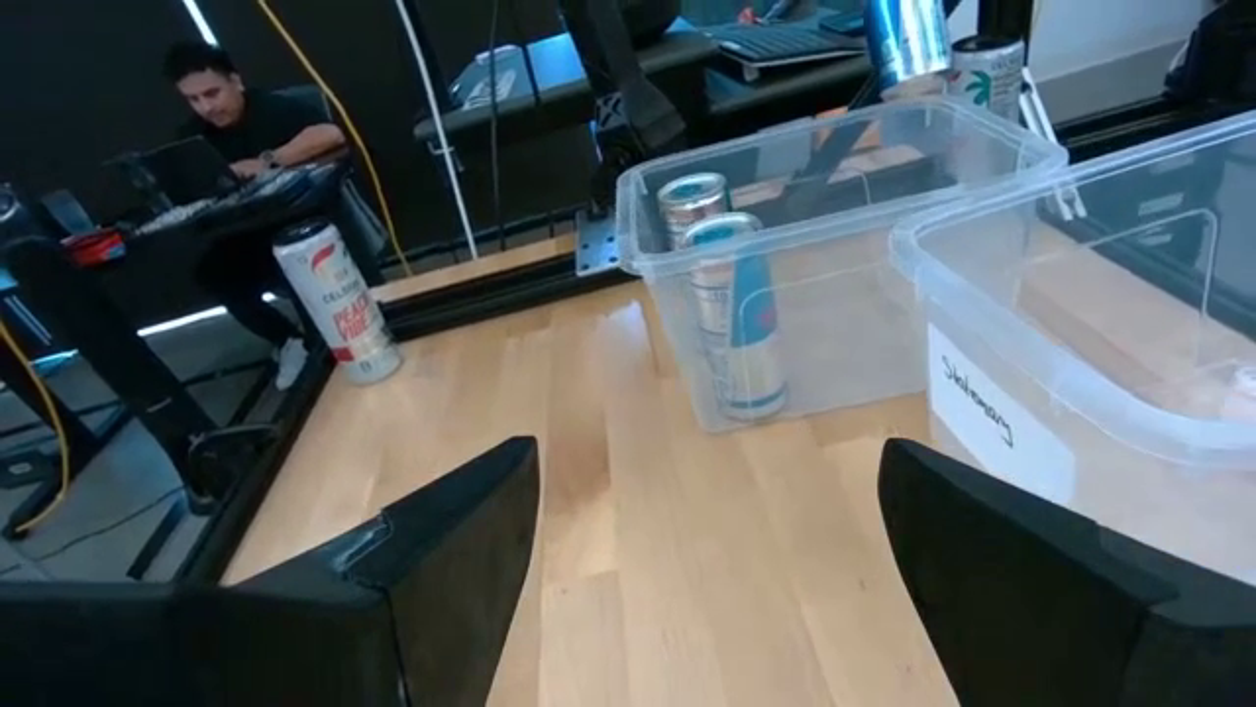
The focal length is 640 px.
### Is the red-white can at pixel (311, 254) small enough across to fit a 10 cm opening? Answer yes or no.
Yes.

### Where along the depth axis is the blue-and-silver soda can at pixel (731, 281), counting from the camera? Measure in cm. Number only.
37.5

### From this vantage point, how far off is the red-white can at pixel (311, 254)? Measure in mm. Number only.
559

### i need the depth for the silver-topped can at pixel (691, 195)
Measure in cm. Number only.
46.1

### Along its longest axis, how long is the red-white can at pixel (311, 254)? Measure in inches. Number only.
6.3

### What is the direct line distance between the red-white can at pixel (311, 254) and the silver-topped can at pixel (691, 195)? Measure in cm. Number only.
34.3

